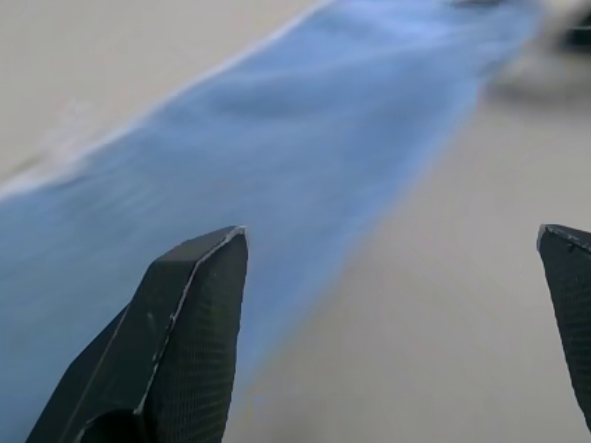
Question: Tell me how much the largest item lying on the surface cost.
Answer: I can't tell what it cost from the photo.

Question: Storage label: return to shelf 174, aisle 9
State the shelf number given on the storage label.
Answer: The label gives shelf 174.

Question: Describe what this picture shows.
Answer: A piece of blue fabric lies across a pale beige-grey surface, with two dark gripper fingers in the foreground and blurry dark objects at the top right.

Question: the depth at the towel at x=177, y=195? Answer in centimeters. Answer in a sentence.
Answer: The towel at x=177, y=195 sits 19.6 cm from the camera.

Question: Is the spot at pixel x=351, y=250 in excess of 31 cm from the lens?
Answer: No.

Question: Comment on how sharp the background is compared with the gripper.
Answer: The background is blurry, while the gripper's fingers are noticeably sharper.

